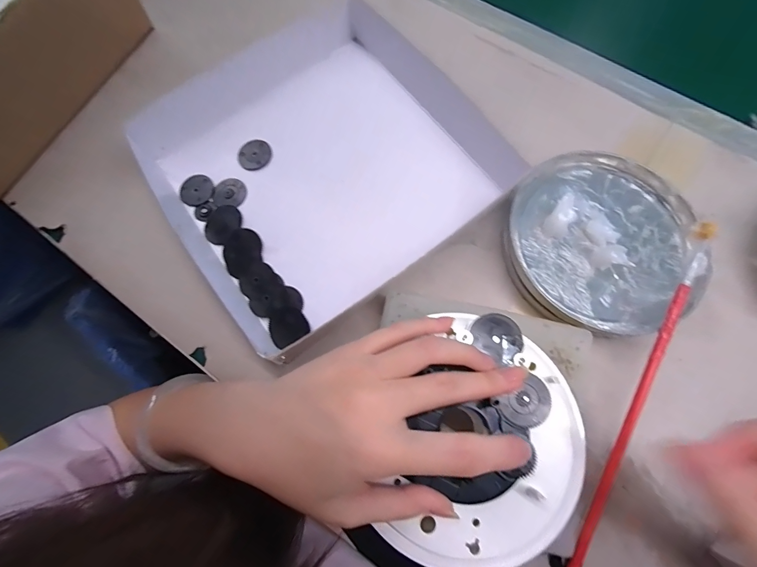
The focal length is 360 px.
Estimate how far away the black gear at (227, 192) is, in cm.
28.2
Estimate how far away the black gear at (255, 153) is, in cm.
28.5
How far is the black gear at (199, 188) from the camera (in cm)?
28.1
